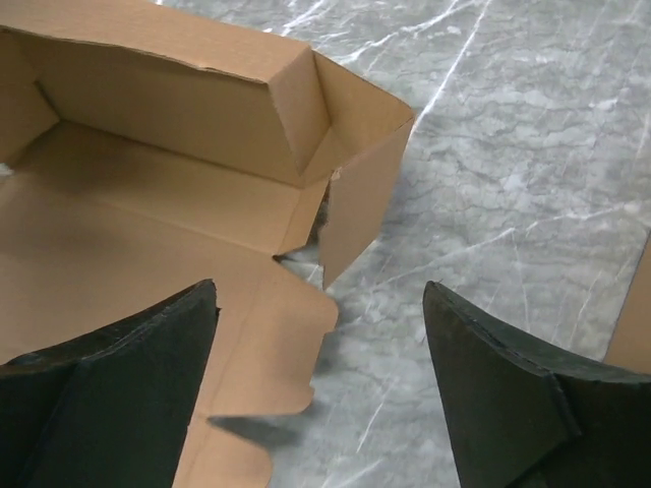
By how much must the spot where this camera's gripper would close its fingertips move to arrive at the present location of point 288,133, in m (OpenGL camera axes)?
(-0.017, 0.072, -0.050)

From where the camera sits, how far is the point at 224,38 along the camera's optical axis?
6.55 inches

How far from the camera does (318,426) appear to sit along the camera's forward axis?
231 mm

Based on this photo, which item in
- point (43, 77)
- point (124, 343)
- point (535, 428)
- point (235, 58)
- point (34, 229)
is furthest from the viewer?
point (34, 229)

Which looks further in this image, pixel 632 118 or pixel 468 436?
pixel 632 118

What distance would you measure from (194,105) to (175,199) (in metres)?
0.069

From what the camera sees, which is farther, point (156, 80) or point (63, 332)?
point (63, 332)

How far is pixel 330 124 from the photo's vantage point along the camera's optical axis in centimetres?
22.9

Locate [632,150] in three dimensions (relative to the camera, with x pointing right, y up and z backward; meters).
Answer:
(0.183, 0.056, -0.242)

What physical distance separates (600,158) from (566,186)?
0.028 metres

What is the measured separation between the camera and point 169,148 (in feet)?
0.819

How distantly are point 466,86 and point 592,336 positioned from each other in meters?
0.168

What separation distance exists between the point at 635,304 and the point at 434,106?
0.538 ft

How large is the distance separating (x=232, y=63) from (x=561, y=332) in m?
0.225

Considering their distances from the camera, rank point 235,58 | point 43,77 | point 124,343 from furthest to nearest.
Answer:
1. point 43,77
2. point 235,58
3. point 124,343

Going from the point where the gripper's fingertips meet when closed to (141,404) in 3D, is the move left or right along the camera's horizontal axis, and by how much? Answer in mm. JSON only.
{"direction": "left", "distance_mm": 39}

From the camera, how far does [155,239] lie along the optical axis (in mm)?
242

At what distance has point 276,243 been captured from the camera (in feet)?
0.794

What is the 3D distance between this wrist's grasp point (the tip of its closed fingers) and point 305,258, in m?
0.095

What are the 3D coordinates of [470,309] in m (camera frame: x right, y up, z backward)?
(0.039, -0.019, -0.112)

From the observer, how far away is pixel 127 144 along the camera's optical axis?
253 mm

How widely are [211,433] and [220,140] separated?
16.4 cm

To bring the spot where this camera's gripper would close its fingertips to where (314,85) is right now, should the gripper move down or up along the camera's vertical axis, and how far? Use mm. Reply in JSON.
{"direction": "up", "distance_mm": 94}

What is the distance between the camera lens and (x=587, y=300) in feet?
0.762

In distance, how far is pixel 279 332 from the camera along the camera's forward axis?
232mm

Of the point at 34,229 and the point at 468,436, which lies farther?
the point at 34,229

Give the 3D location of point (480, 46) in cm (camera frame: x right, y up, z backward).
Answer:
(9.5, 12.6, -25.5)
